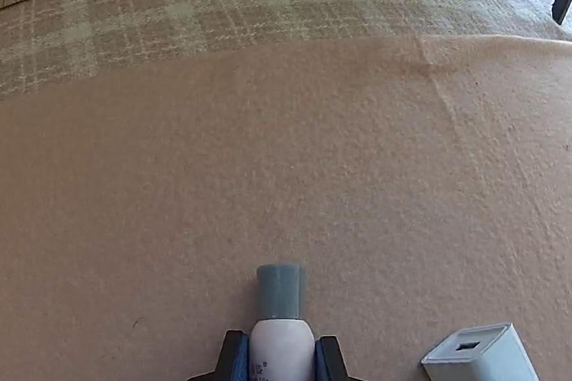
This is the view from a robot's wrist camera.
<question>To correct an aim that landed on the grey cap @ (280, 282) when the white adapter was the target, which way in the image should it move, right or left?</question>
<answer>Right.</answer>
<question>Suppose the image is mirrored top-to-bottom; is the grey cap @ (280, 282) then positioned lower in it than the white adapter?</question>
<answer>Yes.</answer>
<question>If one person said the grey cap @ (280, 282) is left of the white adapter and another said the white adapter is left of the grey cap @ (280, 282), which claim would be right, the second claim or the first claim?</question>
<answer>The first claim.</answer>
